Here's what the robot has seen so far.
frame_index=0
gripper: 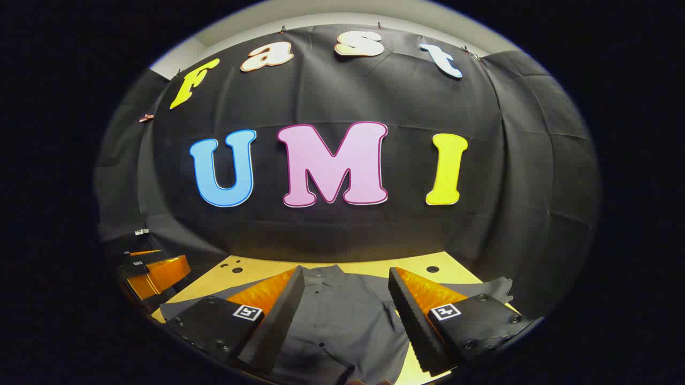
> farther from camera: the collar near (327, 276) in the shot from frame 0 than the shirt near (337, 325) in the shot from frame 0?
yes
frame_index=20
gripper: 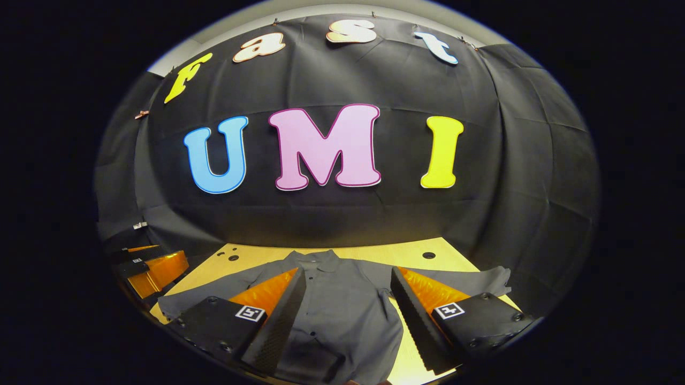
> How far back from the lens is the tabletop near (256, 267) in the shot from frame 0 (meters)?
0.640
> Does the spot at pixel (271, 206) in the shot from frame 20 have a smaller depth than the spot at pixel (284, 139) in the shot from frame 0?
no
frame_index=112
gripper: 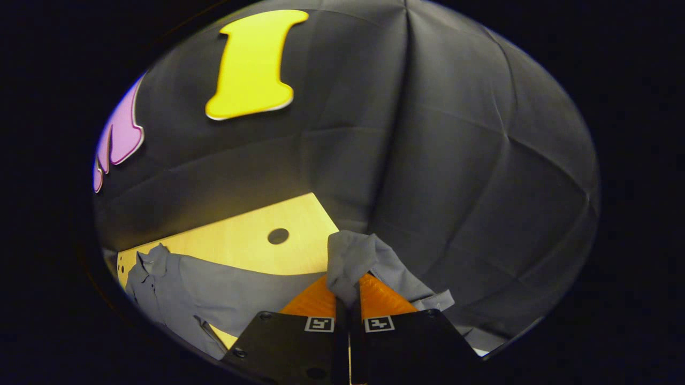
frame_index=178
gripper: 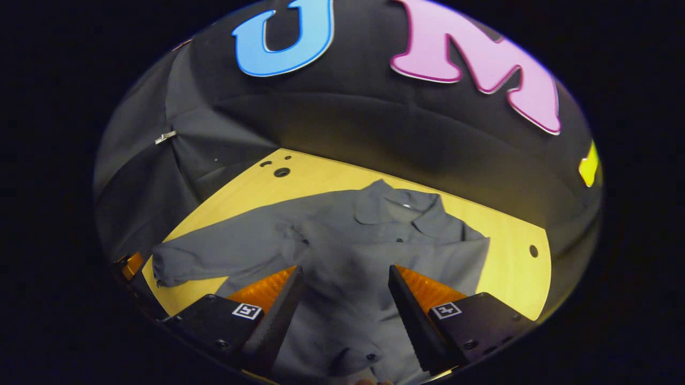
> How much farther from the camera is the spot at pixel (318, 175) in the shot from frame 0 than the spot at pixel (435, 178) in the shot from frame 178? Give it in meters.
0.164
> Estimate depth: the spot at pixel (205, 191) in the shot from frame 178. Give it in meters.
0.709
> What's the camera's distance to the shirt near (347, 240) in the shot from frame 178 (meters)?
0.311
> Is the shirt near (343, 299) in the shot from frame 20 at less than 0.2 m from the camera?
no
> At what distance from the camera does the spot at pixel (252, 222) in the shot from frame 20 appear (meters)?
0.663
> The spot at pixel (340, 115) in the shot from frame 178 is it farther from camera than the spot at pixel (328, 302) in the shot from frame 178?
yes
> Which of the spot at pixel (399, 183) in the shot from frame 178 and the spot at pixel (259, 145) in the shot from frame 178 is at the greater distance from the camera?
spot at pixel (259, 145) in the shot from frame 178
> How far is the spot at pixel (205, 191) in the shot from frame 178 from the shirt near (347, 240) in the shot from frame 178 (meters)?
0.867
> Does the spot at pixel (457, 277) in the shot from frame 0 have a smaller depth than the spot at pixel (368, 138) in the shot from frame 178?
no
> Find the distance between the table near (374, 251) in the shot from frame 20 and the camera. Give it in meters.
0.717
